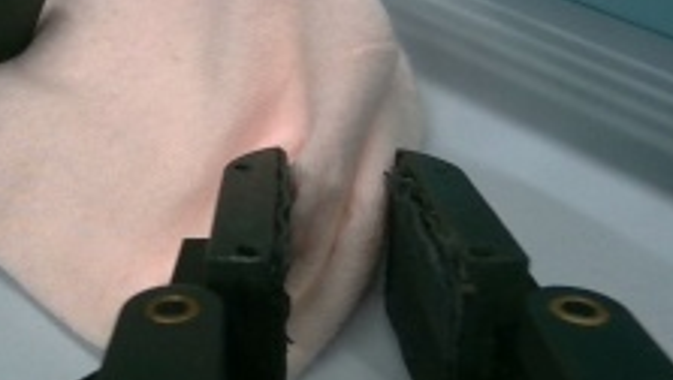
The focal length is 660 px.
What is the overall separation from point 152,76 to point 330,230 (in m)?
0.047

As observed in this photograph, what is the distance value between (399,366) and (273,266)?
43mm

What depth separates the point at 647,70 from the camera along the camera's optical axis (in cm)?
12.2

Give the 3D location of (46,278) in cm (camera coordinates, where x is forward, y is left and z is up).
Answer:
(10.3, 4.7, -1.4)

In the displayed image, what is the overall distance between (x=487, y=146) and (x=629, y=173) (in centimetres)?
2.3

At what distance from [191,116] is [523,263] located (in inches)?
2.42

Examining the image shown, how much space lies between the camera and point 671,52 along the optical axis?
4.82 inches

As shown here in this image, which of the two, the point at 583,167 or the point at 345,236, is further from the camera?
the point at 583,167

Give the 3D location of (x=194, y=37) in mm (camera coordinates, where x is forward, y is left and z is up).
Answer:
(117, 26, 28)

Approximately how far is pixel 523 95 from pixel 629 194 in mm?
26

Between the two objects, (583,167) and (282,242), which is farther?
(583,167)

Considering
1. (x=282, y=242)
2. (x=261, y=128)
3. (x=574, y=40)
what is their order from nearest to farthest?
(x=282, y=242) → (x=261, y=128) → (x=574, y=40)

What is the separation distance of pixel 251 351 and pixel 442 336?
22 mm

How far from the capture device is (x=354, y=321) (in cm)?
9.7

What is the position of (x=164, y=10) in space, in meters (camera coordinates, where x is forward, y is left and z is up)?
(0.122, 0.033, 0.034)

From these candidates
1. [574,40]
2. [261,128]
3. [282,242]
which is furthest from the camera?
[574,40]

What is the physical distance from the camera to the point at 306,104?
9.9 centimetres

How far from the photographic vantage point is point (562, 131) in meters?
0.120

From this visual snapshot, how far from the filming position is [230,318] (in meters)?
0.071

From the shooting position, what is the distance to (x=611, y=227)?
4.37 inches

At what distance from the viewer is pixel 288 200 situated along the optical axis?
0.292 feet

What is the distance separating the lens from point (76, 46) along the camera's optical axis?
0.123 meters
